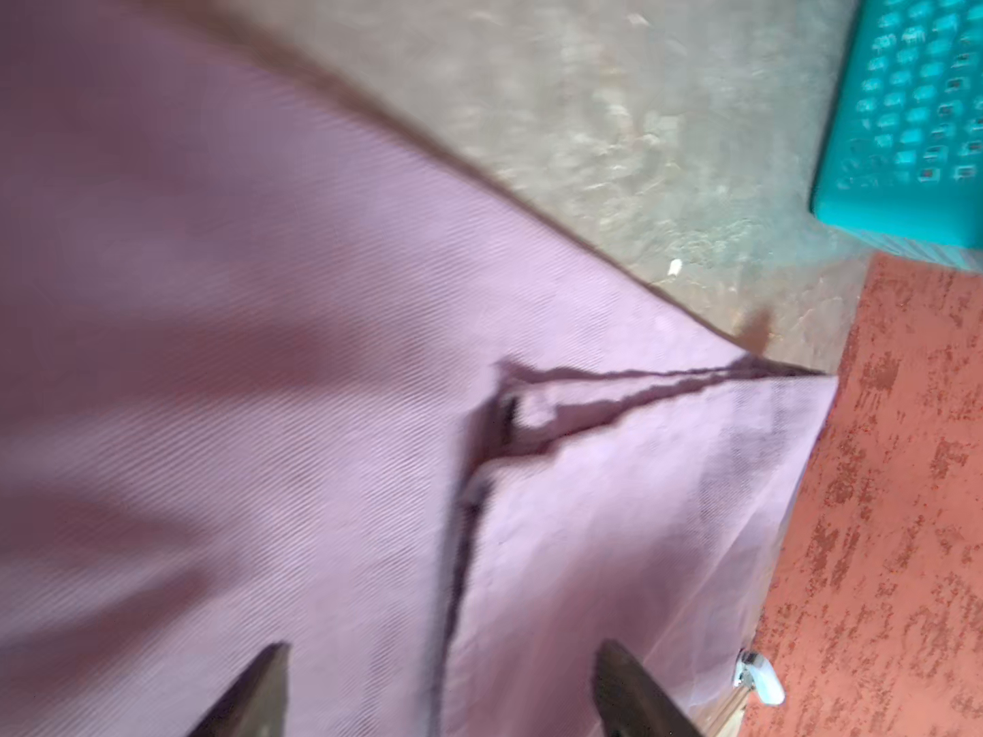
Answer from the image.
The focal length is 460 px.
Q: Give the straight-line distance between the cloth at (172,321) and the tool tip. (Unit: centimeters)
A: 8.5
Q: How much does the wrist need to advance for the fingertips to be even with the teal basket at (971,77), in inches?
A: 9.0
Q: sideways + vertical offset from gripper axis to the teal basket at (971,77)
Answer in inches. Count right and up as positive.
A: (+11.3, +4.9)
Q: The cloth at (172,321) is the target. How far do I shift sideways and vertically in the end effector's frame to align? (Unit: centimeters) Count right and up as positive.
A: (-5.2, +6.1)
